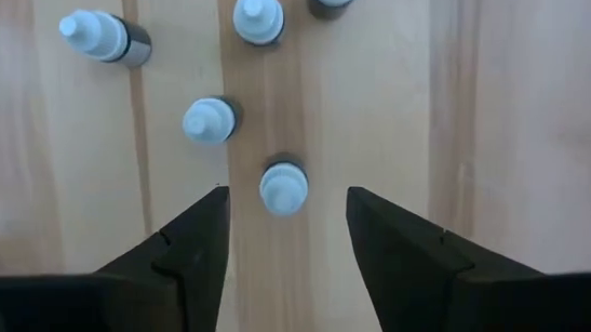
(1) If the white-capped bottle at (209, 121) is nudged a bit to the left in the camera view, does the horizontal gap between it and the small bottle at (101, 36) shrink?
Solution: yes
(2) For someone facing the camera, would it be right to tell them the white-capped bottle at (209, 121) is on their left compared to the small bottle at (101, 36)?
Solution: yes
